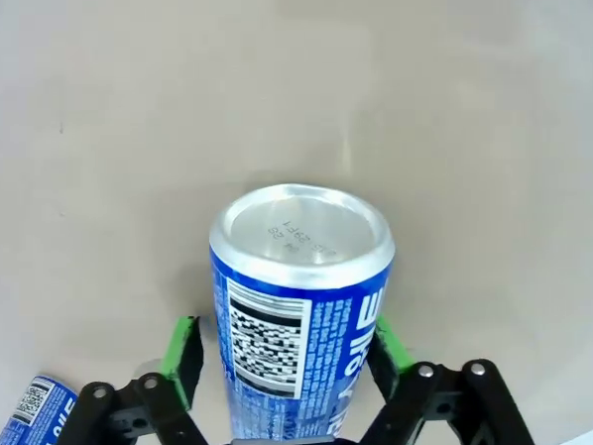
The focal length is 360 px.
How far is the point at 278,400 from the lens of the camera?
10.9 cm

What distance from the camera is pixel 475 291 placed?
0.441 ft

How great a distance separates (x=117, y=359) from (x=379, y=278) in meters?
0.16

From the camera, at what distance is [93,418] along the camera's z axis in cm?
7.8

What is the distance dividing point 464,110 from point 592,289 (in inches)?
4.67

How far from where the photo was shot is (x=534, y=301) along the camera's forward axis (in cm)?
13.6

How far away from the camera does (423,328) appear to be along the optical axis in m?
0.15

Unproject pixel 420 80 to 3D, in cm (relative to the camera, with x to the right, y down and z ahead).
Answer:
(3.8, -4.3, 9.9)

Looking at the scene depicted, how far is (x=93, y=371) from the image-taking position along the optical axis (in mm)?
182

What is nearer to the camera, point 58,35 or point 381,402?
point 58,35

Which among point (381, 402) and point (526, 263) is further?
point (381, 402)

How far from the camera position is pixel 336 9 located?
0.296ft

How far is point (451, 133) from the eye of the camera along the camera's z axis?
105 mm

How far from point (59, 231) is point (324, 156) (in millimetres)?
117

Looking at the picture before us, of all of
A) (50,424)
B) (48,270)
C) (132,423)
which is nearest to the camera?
(132,423)

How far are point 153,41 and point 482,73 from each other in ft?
0.34

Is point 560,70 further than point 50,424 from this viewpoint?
No

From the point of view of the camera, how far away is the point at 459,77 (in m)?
0.10

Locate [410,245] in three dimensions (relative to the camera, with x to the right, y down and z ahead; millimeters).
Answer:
(41, 8, 126)

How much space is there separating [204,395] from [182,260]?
9.4 cm

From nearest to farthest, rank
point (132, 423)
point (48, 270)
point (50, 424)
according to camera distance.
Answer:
point (132, 423) < point (48, 270) < point (50, 424)

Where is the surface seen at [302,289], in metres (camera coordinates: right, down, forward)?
(0.002, 0.017, 0.088)

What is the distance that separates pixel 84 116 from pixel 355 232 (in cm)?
10.1
